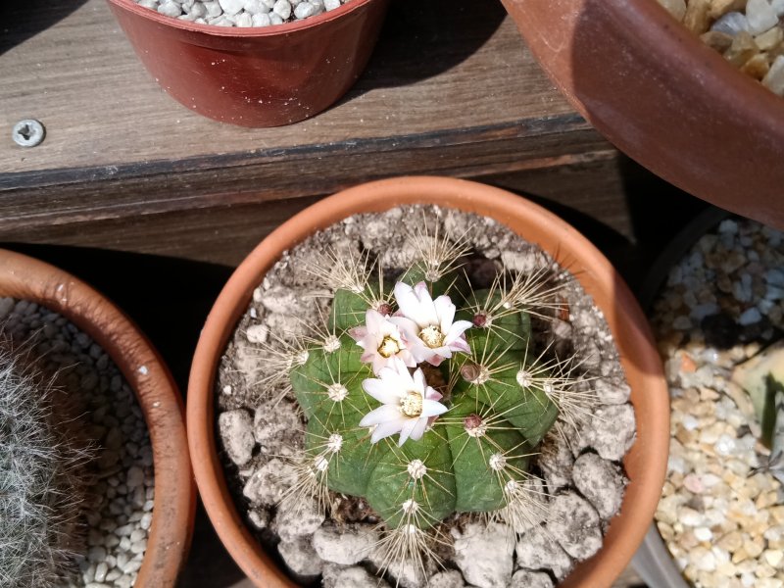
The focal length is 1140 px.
Query: how wide would u say the small stone at pixel (x=344, y=543) is
Result: About 1.1 centimetres.
Query: Which sits in front relative to the camera, the white flower at pixel (x=401, y=403) or the small stone at pixel (x=344, y=543)?
Result: The white flower.
Query: Does the green cactus body measure less than 4.8 centimetres from side to side?
Result: No.
Query: will need to grip the white flower at pixel (x=401, y=403), how wide is it
Result: About 2.1 centimetres.
